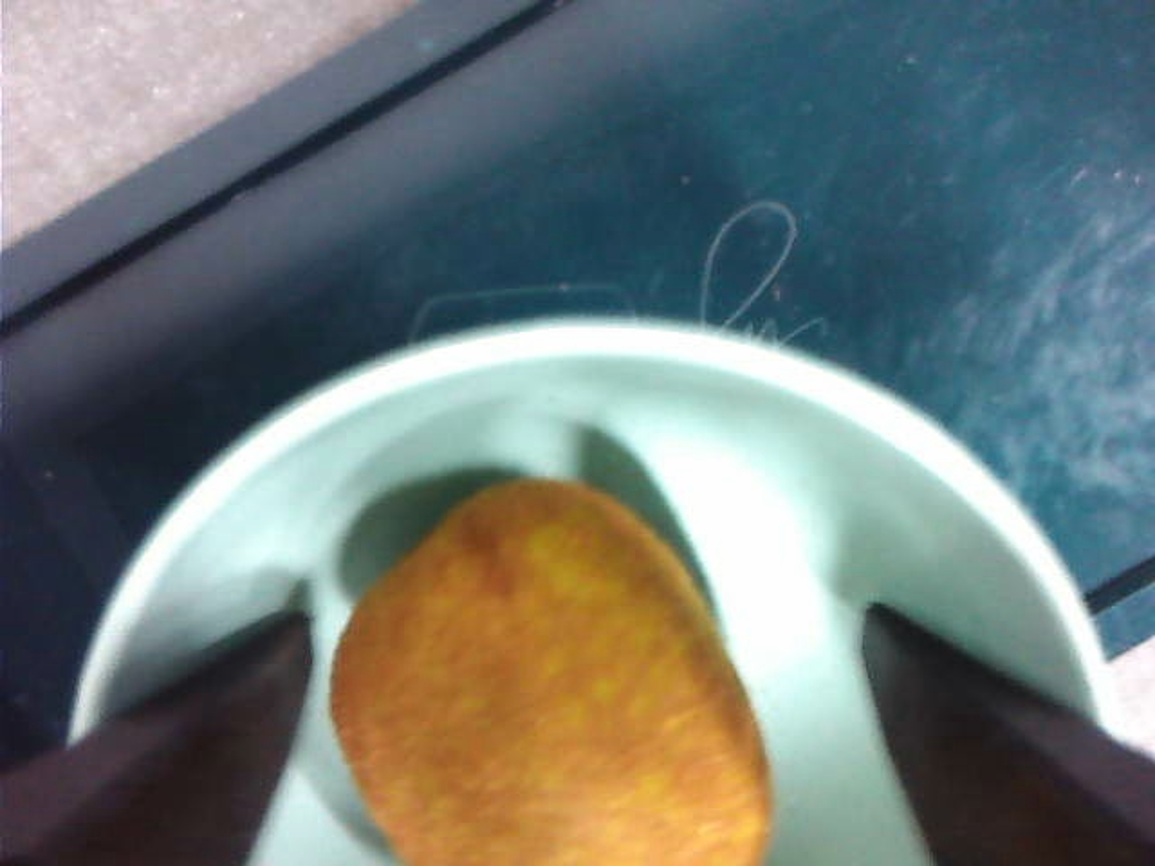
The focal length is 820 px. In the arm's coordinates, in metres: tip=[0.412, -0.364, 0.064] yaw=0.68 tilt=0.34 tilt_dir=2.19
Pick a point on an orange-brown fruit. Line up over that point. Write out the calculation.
Orange-brown fruit: at (542, 677)
Spot straight below the gripper: (597, 630)
Offset right in the image ≈ -0.008 m
Offset up in the image ≈ -0.002 m
Image right, in the arm's axes = (cos(yaw), sin(yaw)) = (cos(0.68), sin(0.68)) = (0.778, 0.629)
Image up, in the arm's axes = (-sin(yaw), cos(yaw)) = (-0.629, 0.778)
Move = offset right · image right + offset up · image up = -0.008 · (0.778, 0.629) + (-0.002) · (-0.629, 0.778) = (-0.005, -0.007) m
New position = tip + move = (0.412, -0.364) + (-0.005, -0.007) = (0.407, -0.371) m
Distance to move = √((-0.005)² + (-0.007)²) = 0.009 m
Lined up before the move (within 0.02 m)? 0.009 < 0.02, so yes
